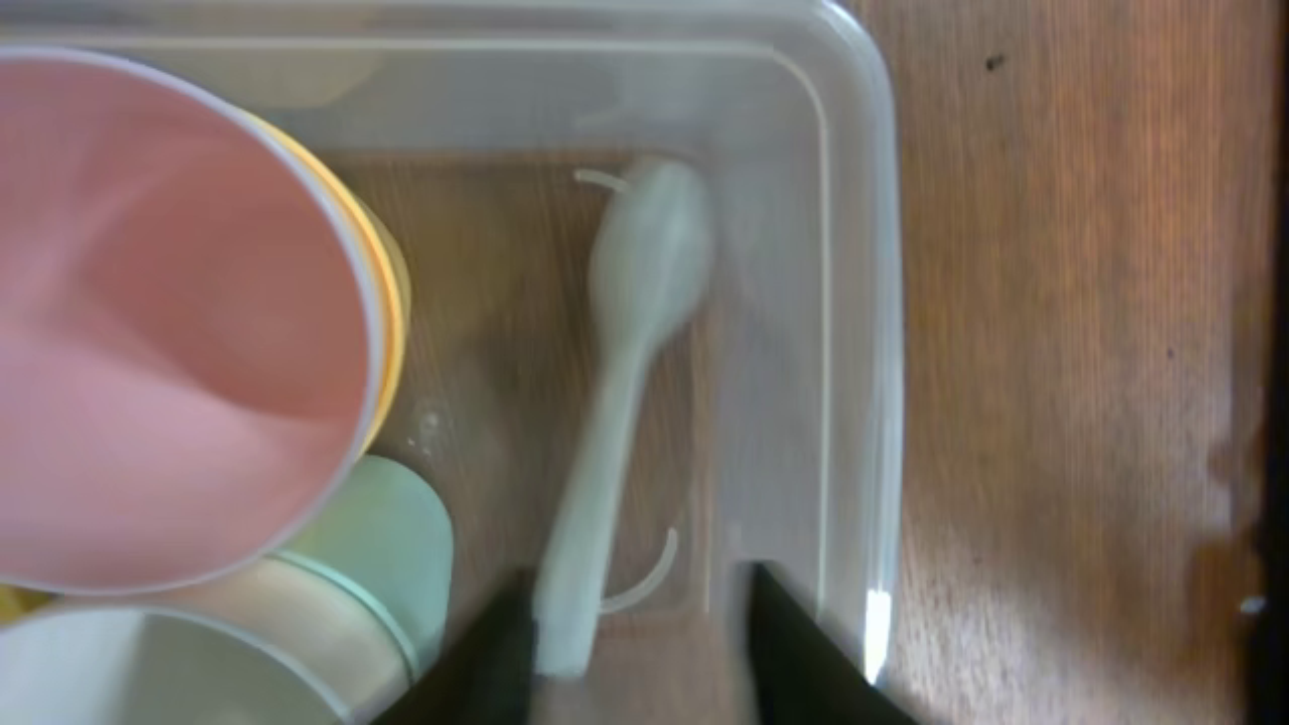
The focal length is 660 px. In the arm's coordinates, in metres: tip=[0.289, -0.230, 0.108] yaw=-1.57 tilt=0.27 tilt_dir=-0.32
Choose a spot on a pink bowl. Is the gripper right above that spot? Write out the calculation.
Pink bowl: pixel (158, 494)
Spot straight below the gripper: (612, 395)
Gap right in the image ≈ -0.077 m
Gap up in the image ≈ 0.009 m (as if seen from straight overhead; perspective puts the point's pixel below the landing spot)
Image right, in the arm's axes = (cos(yaw), sin(yaw)) = (cos(-1.57), sin(-1.57)) = (0.001, -1.000)
Image up, in the arm's axes = (-sin(yaw), cos(yaw)) = (1.000, 0.001)
Move = gap right × image right + gap up × image up = -0.077 × (0.001, -1.000) + 0.009 × (1.000, 0.001) = (0.009, 0.077) m
New position = tip + move = (0.289, -0.230) + (0.009, 0.077) = (0.298, -0.153) m
Length of the move = √(0.009² + 0.077²) = 0.078 m
Lined up (within 0.02 m)? 0.078 ≥ 0.02, so no
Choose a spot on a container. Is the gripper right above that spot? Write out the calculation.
Container: pixel (740, 87)
Spot straight below the gripper: (612, 395)
Gap right in the image ≈ 0.039 m
Gap up in the image ≈ 0.095 m
Image right, in the arm's axes = (cos(yaw), sin(yaw)) = (cos(-1.57), sin(-1.57)) = (0.001, -1.000)
Image up, in the arm's axes = (-sin(yaw), cos(yaw)) = (1.000, 0.001)
Move = gap right × image right + gap up × image up = 0.039 × (0.001, -1.000) + 0.095 × (1.000, 0.001) = (0.095, -0.039) m
New position = tip + move = (0.289, -0.230) + (0.095, -0.039) = (0.384, -0.269) m
Length of the move = √(0.095² + (-0.039)²) = 0.103 m
Lined up (within 0.02 m)? 0.103 ≥ 0.02, so no
